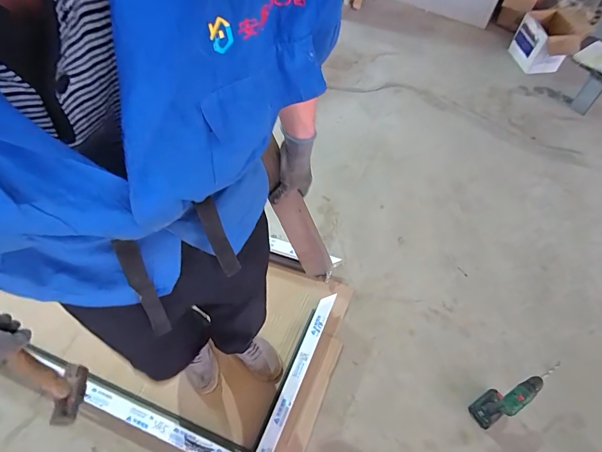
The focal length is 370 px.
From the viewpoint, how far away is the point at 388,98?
2147mm

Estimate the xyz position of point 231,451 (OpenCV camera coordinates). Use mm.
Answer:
(-201, 654, 1070)

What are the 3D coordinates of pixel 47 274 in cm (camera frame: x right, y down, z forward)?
(-29.8, 5.7, 44.8)

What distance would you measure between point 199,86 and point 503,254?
1.618 meters

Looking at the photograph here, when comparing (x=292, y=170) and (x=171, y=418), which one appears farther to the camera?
(x=171, y=418)

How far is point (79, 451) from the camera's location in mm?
1164

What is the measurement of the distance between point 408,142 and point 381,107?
0.282m

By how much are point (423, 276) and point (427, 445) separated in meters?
0.598

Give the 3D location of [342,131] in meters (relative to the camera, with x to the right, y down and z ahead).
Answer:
(0.236, -0.523, 2.025)

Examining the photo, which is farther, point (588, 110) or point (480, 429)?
point (588, 110)

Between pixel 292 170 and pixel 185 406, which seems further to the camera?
pixel 185 406

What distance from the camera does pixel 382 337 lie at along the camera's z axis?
1310mm

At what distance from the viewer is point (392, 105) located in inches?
84.16

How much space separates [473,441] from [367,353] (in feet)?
1.376

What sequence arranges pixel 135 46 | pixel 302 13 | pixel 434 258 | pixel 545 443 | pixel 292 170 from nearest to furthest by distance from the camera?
pixel 135 46, pixel 302 13, pixel 292 170, pixel 545 443, pixel 434 258

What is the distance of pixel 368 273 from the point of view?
1490mm

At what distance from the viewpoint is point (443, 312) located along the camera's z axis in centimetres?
136.4

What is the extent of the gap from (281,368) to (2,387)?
0.914 metres

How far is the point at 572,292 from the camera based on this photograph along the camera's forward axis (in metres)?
1.500

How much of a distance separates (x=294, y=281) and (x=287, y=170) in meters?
0.829

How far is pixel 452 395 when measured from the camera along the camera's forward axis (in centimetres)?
120.4

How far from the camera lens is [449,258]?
59.74 inches

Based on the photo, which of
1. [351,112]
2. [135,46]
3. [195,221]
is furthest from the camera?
[351,112]
